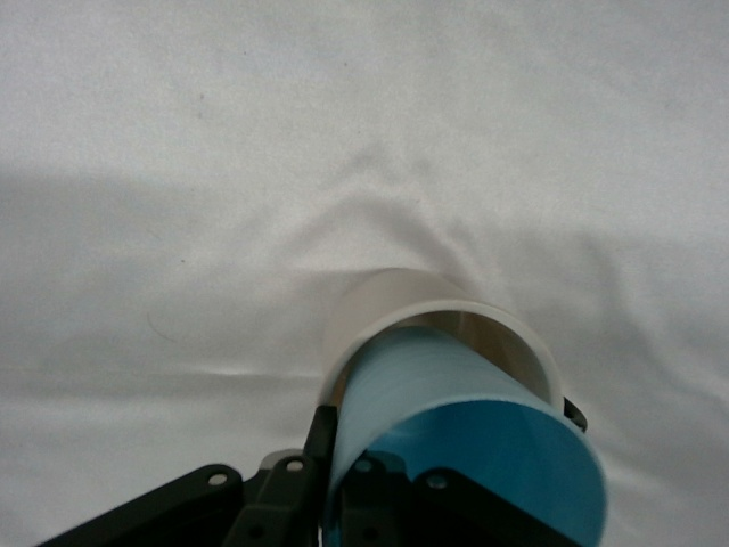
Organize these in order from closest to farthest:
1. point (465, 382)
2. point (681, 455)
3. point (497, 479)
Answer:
1. point (465, 382)
2. point (497, 479)
3. point (681, 455)

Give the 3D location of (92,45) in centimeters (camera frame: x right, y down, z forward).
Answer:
(-12.2, -10.4, 19.5)

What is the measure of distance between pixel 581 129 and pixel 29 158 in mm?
271

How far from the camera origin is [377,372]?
0.16 metres

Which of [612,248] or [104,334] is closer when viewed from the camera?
[104,334]

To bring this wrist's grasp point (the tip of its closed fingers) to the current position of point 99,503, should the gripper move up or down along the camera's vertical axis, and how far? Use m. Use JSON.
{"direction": "down", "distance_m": 0.063}

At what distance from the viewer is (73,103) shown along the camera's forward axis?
19.9 cm

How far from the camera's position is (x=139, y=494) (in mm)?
245

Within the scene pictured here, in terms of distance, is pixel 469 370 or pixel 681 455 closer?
pixel 469 370

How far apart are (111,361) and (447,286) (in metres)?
0.18

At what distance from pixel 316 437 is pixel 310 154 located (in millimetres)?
137

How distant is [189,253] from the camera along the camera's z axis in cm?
22.0

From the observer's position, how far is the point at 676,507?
11.69 inches

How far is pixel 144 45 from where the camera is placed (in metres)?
0.20

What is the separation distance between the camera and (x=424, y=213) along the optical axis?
0.756 feet

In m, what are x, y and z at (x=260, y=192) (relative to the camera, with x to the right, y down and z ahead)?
(-0.053, -0.043, 0.218)

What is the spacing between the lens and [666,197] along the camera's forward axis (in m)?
0.25

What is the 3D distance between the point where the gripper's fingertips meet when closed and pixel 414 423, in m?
0.07

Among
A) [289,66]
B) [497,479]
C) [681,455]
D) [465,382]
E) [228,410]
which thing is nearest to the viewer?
[465,382]

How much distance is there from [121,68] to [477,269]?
19.9 cm

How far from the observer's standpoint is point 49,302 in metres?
0.22

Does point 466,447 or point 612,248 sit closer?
point 466,447

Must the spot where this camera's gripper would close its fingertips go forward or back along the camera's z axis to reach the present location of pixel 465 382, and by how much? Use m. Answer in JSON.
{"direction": "back", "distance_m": 0.029}

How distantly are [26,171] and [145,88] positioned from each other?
0.221 ft

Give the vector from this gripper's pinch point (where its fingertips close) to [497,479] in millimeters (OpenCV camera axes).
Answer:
(63, 20, 15)

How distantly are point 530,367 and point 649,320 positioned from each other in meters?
0.12

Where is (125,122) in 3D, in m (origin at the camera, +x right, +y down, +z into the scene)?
(-0.112, -0.072, 0.203)
